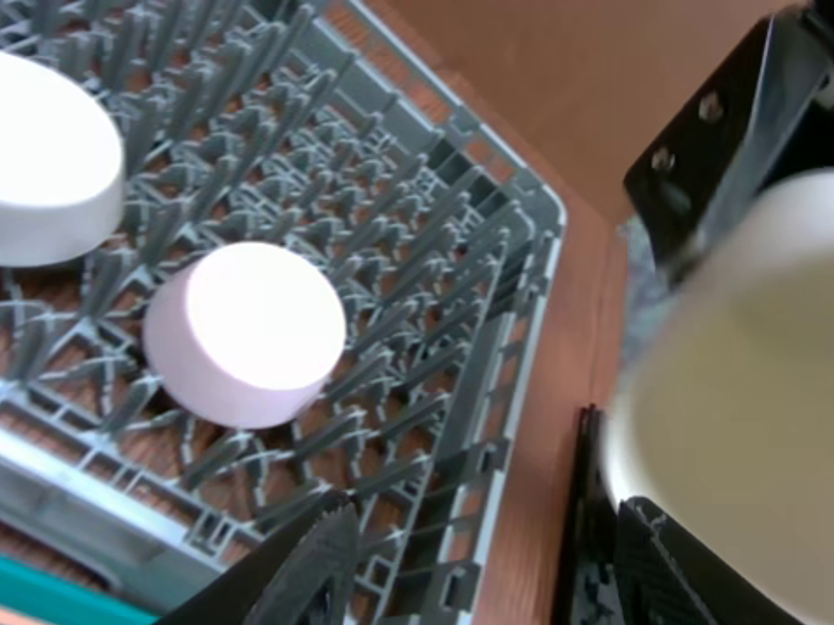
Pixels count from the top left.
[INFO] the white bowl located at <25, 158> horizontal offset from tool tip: left by 0.23 m
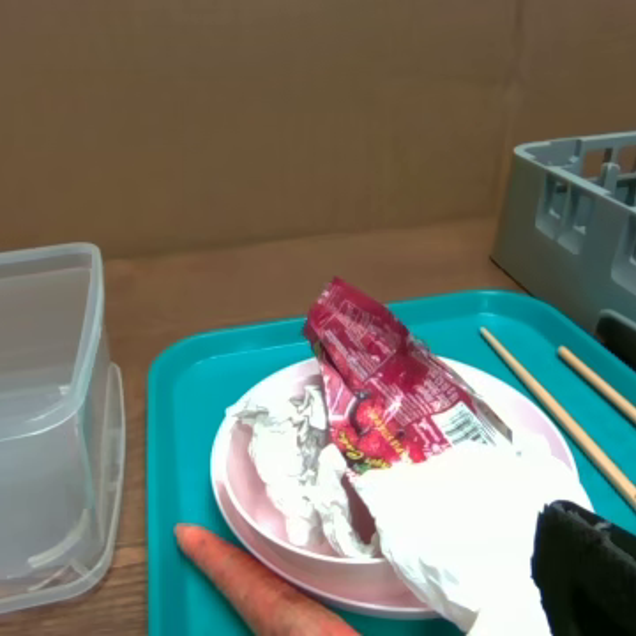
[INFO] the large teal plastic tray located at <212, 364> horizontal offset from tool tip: left by 0.04 m
